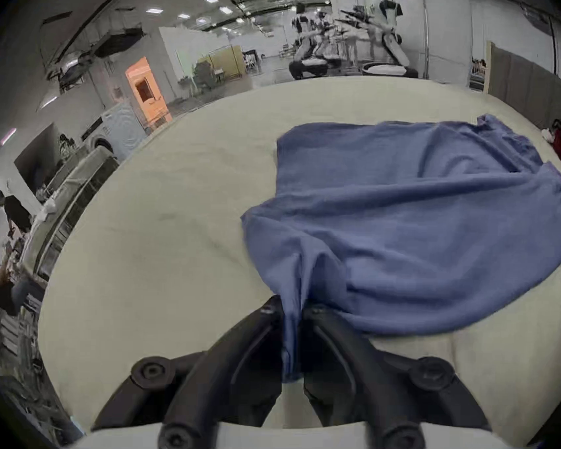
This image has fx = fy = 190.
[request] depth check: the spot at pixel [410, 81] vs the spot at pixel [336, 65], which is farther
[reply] spot at pixel [336, 65]
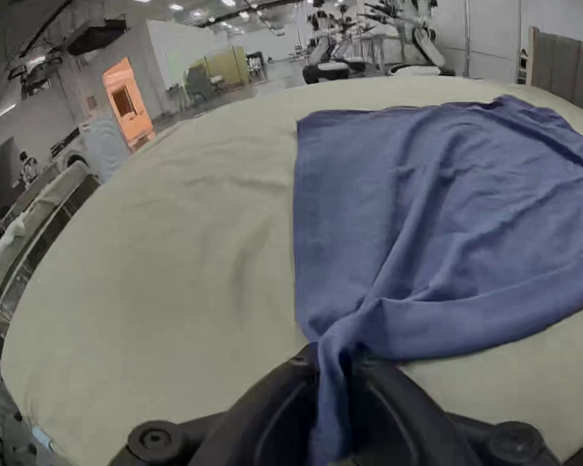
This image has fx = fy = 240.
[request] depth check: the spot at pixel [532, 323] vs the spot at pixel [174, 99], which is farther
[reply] spot at pixel [174, 99]
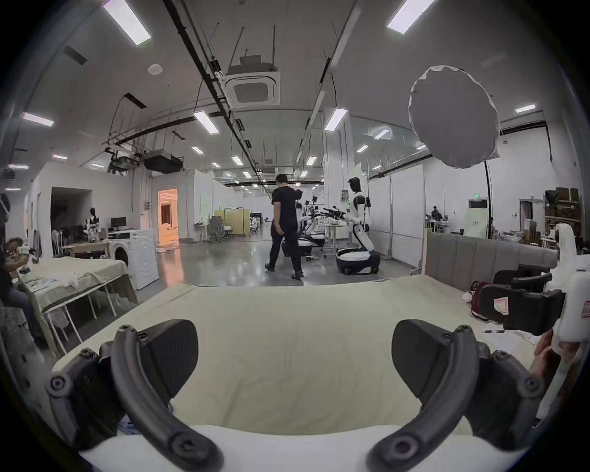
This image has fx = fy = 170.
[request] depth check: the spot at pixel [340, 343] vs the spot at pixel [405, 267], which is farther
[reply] spot at pixel [405, 267]
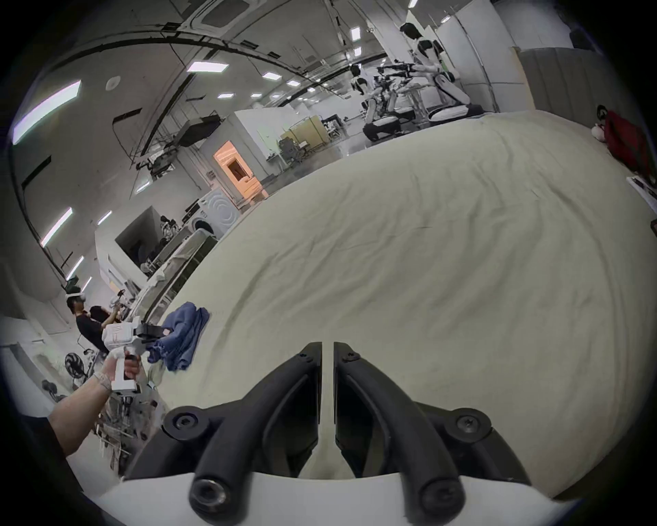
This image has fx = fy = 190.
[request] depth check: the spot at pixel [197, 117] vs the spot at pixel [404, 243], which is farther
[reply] spot at pixel [197, 117]
